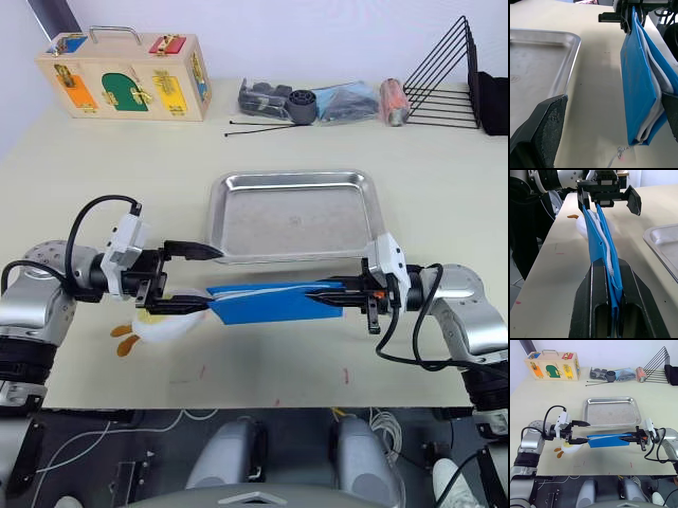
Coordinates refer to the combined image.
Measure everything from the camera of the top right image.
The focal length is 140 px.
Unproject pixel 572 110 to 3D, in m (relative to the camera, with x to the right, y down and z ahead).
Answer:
(-0.028, 0.036, 0.185)

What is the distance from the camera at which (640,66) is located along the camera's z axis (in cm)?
11.2

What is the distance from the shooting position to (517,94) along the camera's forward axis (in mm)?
215

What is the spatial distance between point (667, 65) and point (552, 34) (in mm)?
284

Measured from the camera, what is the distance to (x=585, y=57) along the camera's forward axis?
288 millimetres

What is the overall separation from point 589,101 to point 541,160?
0.447 ft

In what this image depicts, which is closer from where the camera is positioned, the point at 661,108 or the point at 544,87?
the point at 661,108

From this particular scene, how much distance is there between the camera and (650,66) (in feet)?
0.35

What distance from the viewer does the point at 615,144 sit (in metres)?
0.15

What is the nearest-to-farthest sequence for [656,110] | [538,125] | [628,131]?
[538,125], [656,110], [628,131]

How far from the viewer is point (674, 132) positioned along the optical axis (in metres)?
0.08

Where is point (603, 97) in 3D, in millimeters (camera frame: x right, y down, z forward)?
(15, 21, 203)

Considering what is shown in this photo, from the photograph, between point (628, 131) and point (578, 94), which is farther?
point (578, 94)

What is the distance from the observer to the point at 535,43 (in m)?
0.34

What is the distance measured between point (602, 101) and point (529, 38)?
25.8 cm

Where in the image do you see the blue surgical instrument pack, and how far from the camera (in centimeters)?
(643, 88), 9.9 centimeters

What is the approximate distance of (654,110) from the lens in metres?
0.09

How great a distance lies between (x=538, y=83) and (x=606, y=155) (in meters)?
0.16
